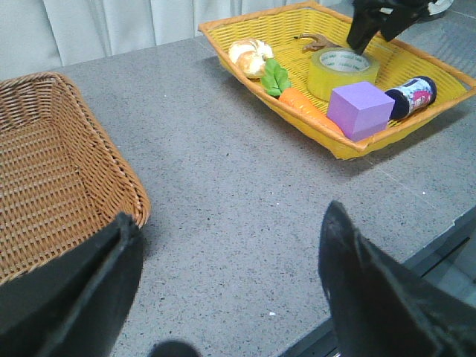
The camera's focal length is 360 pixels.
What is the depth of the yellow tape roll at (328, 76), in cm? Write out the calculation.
Physical span ≈ 10.3 cm
Edge pixels: (309, 70), (375, 80)
Apparent span = √((375 - 309)² + (80 - 70)²) = 67 px
Depth = focal length · physical span / apparent span = 360 · 10.3 / 67 = 55.3 cm
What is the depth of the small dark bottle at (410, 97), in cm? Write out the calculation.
Physical span ≈ 4.2 cm
Edge pixels: (404, 83), (416, 109)
Apparent span = √((416 - 404)² + (109 - 83)²) = 29 px
Depth = focal length · physical span / apparent span = 360 · 4.2 / 29 = 52.1 cm
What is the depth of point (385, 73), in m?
0.643
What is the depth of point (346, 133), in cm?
49.2
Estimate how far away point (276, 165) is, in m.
0.485
